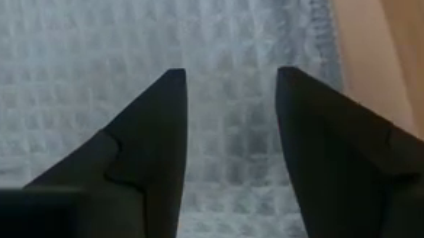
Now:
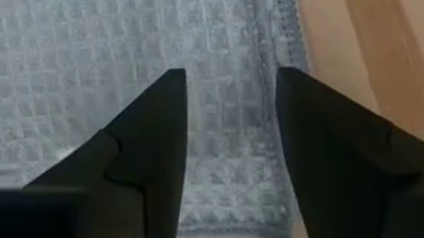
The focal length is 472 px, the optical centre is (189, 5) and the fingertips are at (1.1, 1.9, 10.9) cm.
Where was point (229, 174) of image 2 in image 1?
[254, 203]
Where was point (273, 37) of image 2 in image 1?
[307, 57]
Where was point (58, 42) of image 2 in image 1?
[69, 52]
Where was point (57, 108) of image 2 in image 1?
[66, 121]
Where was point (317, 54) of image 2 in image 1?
[355, 79]
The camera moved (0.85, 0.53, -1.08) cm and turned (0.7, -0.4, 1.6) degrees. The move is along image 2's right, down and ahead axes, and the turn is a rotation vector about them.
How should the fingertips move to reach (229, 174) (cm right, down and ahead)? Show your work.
Match in image 1: (254, 203)
Lens distortion: small
Corrected for the turn = (254, 203) rotated by (-0.7, 0.4, -1.6) degrees = (263, 208)
Parallax in x = 263 - 229 = 34 px
Pixels from centre = 263 - 189 = 74 px
Depth = (focal length · move right - pixels from centre · move ahead) / parallax = (472 · 0.85 - 74 · (-1.08)) / 34 = (401.2 - (-79.92)) / 34 = 481.12 / 34 = 14.2 cm
Right of the camera = (x - centre x) · depth / focal length = (229 - 189) · 14.2 / 472 = 1.2 cm
Down from the camera = (y - centre y) · depth / focal length = (174 - 5) · 14.2 / 472 = 5.1 cm
Offset = (right, down, depth) - fingertips = (1.2, 5.1, 14.2) - (1.1, 1.9, 10.9) = (0.1, 3.2, 3.3) cm
Between the fingers? no
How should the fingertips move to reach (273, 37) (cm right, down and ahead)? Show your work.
Match in image 1: (307, 57)
Lens distortion: small
Corrected for the turn = (307, 57) rotated by (-0.7, 0.4, -1.6) degrees = (312, 60)
Parallax in x = 312 - 273 = 39 px
Pixels from centre = 312 - 189 = 123 px
Depth = (focal length · move right - pixels from centre · move ahead) / parallax = (472 · 0.85 - 123 · (-1.08)) / 39 = (401.2 - (-132.84)) / 39 = 534.04 / 39 = 13.7 cm
Right of the camera = (x - centre x) · depth / focal length = (273 - 189) · 13.7 / 472 = 2.4 cm
Down from the camera = (y - centre y) · depth / focal length = (37 - 5) · 13.7 / 472 = 0.9 cm
Offset = (right, down, depth) - fingertips = (2.4, 0.9, 13.7) - (1.1, 1.9, 10.9) = (1.3, -1.0, 2.8) cm
Between the fingers? no
